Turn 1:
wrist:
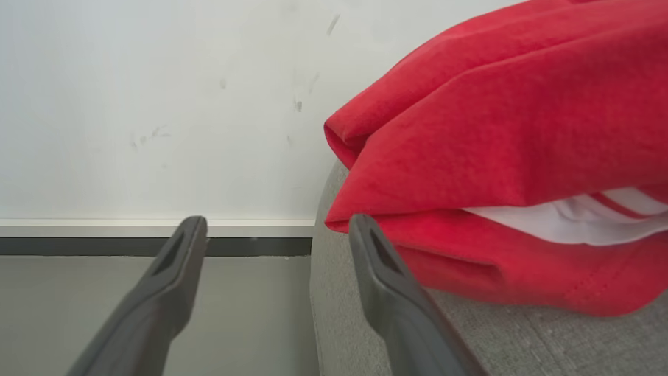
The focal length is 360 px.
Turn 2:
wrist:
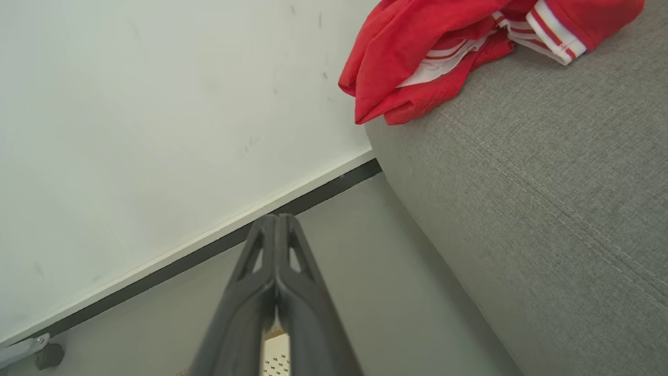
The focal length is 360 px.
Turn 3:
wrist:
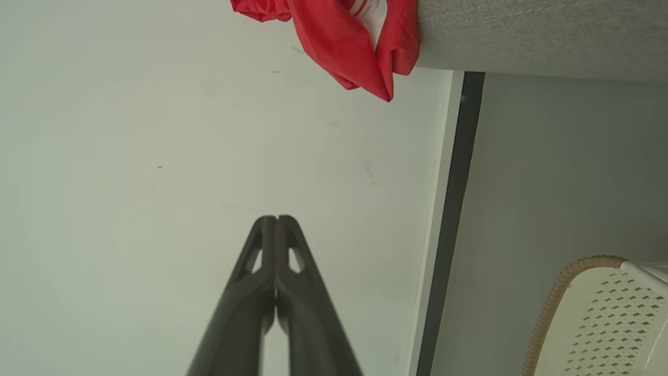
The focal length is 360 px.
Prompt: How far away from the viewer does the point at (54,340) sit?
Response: ~67.4 centimeters

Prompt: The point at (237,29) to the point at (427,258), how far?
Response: ~57.8 centimeters

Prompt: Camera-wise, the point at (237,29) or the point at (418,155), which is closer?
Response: The point at (237,29)

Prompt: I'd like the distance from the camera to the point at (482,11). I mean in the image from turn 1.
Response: ~41.1 centimeters

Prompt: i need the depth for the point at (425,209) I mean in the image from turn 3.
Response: ~75.6 centimeters

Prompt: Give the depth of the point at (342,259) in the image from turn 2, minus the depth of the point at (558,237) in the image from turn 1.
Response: 55.3 centimeters

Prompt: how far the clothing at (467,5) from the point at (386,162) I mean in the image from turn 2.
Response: ~26.8 centimeters

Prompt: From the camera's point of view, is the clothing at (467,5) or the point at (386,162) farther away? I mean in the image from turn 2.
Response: The point at (386,162)

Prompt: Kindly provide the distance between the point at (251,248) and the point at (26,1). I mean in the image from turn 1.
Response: ~38.9 centimeters

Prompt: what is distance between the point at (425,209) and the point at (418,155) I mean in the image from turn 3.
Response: ~11.9 centimeters

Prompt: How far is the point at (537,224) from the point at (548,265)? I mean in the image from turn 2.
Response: ~2.6 centimeters

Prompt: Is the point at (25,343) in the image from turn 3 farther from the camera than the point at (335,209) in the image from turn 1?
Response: Yep

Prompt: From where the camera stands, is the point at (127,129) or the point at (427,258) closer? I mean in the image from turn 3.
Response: The point at (127,129)

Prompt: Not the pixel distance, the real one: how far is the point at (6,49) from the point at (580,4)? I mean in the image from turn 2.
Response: ~71.8 centimeters

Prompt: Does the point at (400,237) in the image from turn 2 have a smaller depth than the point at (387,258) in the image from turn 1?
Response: Nope

